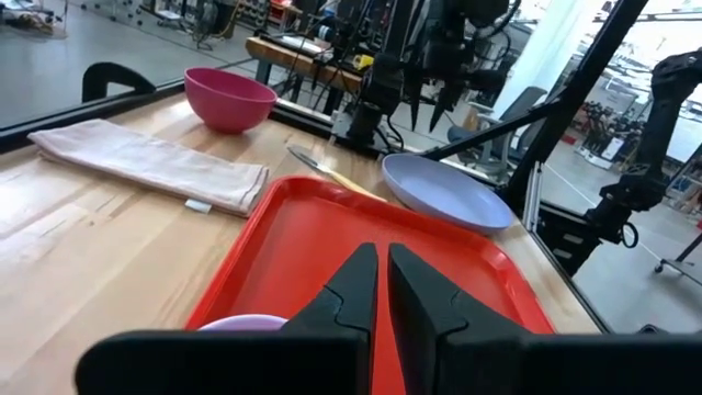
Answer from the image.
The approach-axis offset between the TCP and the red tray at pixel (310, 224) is 31.2 cm.
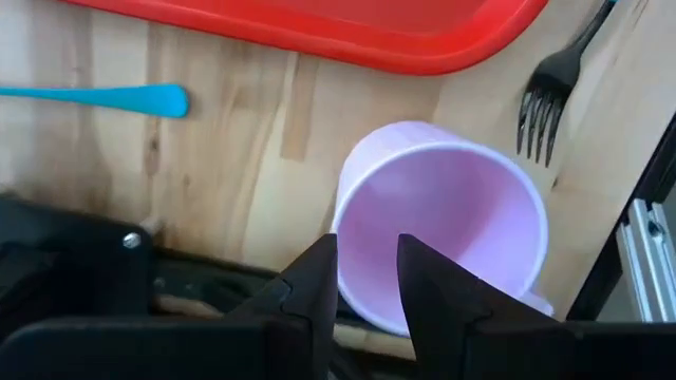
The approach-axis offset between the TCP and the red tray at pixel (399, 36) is 11.1 cm.
